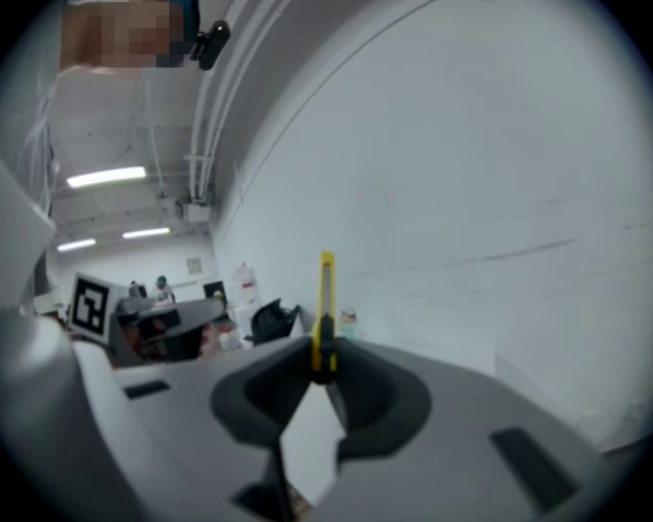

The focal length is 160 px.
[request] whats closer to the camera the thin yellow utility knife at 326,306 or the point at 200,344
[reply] The thin yellow utility knife at 326,306
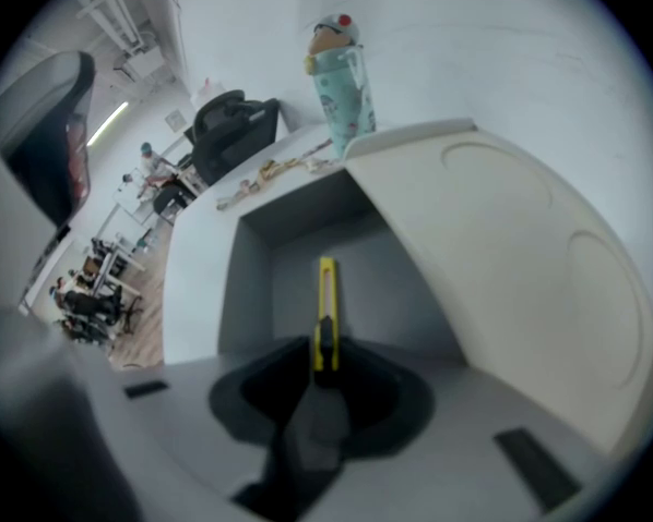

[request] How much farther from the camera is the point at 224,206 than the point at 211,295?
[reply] 11.9 centimetres
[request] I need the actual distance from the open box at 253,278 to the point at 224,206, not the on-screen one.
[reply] 26.2 centimetres
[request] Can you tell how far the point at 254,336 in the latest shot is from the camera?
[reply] 10.5 centimetres
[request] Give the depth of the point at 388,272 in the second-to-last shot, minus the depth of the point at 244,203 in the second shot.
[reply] 33.8 centimetres
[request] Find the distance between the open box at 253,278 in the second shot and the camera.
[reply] 12.8 centimetres
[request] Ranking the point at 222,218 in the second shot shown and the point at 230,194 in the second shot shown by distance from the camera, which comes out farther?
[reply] The point at 230,194 in the second shot shown
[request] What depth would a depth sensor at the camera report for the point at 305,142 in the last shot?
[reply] 39.5 centimetres
